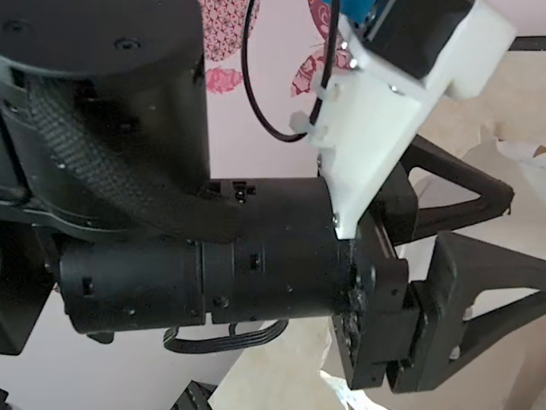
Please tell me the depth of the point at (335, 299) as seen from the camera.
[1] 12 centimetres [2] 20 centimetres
2
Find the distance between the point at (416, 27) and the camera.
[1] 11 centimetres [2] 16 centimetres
2
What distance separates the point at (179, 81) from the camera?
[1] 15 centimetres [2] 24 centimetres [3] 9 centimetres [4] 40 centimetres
1
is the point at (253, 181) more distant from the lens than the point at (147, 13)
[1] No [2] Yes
2
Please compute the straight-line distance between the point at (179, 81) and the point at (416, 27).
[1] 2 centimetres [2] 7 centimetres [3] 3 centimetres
2
